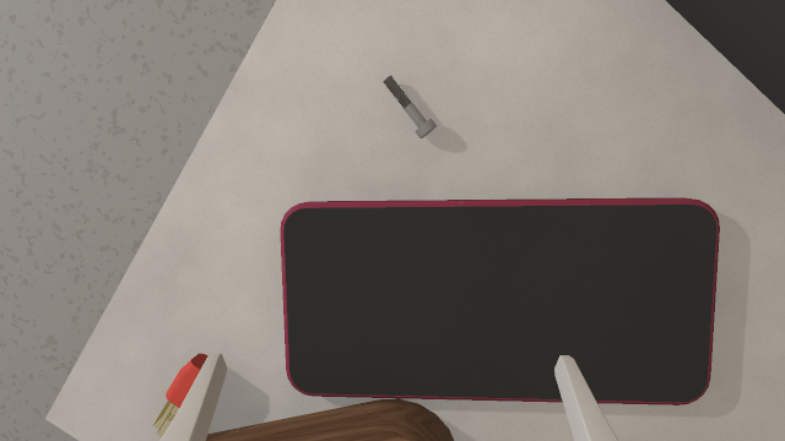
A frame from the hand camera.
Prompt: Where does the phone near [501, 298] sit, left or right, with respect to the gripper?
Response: right

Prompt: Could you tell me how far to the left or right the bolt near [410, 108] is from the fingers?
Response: right 0.7 cm

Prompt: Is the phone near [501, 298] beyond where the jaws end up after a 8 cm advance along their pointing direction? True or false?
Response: false

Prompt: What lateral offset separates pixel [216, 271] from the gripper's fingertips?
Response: left 6.9 cm

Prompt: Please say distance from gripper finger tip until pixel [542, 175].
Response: 9.0 cm

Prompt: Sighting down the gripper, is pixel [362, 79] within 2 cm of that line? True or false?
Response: false

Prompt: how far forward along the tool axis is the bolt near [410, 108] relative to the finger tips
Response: 8.1 cm

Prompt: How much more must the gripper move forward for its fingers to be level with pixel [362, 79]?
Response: 9.4 cm

